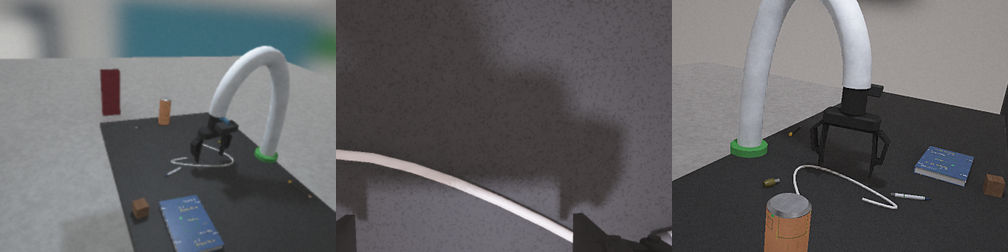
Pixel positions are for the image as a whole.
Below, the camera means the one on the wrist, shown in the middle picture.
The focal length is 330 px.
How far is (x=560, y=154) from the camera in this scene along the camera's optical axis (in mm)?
190

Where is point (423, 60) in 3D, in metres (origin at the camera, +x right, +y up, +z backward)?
(-0.045, 0.037, -0.181)

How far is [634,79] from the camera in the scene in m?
0.189

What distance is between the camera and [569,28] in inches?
7.27

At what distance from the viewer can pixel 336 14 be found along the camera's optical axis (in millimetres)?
176

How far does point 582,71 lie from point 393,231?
5.57 inches

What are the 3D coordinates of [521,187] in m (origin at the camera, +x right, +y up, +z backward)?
(0.010, -0.035, -0.190)

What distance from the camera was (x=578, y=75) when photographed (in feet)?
0.613

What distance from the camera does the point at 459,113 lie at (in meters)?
0.184

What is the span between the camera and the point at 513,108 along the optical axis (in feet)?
0.610

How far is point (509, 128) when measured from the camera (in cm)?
18.7

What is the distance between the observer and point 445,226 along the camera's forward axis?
18.9 centimetres

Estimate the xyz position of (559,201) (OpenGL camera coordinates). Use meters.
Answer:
(0.032, -0.044, -0.192)
